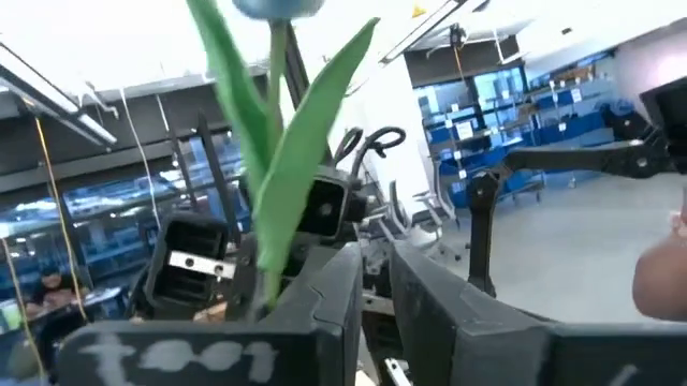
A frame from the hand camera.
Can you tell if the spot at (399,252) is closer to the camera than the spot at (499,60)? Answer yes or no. yes
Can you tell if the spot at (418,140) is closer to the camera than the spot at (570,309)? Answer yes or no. no
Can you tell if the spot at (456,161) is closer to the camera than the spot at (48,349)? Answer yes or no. no
